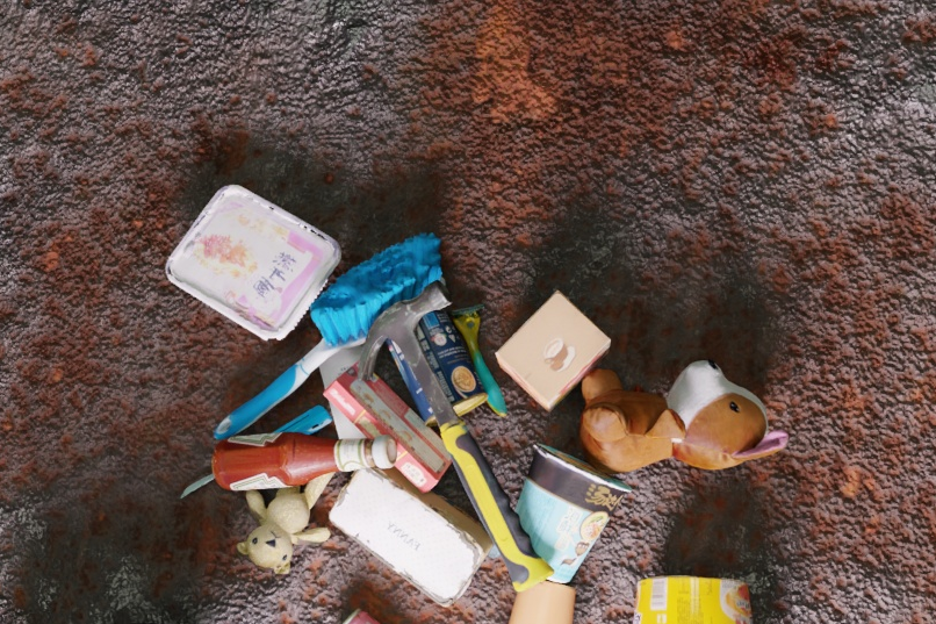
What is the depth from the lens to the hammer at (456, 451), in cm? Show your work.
Opposite edges: (407, 300), (519, 590)
Real size across the view ≈ 32.0 cm
Size in pixels = √((519 − 407)² + (590 − 300)²) = 311 px
Focal length ≈ 1070 px
Distance from the camera = focal length × real size ÷ size in pixels = 1070 × 32.0 ÷ 311 = 110.1 cm
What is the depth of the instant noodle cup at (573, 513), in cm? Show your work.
Opposite edges: (601, 473), (548, 580)
Real size across the view ≈ 12.4 cm
Size in pixels = √((601 − 548)² + (580 − 473)²) = 119 px
Distance from the camera = focal length × real size ÷ size in pixels = 1070 × 12.4 ÷ 119 = 111.5 cm
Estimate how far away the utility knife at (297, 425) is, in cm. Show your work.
Opposite edges: (183, 498), (327, 411)
Real size across the view ≈ 19.1 cm
Size in pixels = √((327 − 183)² + (498 − 411)²) = 168 px
Distance from the camera = focal length × real size ÷ size in pixels = 1070 × 19.1 ÷ 168 = 121.6 cm
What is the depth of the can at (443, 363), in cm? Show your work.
Opposite edges: (424, 315), (470, 412)
Real size across the view ≈ 11.7 cm
Size in pixels = √((470 − 424)² + (412 − 315)²) = 107 px
Distance from the camera = focal length × real size ÷ size in pixels = 1070 × 11.7 ÷ 107 = 117.0 cm
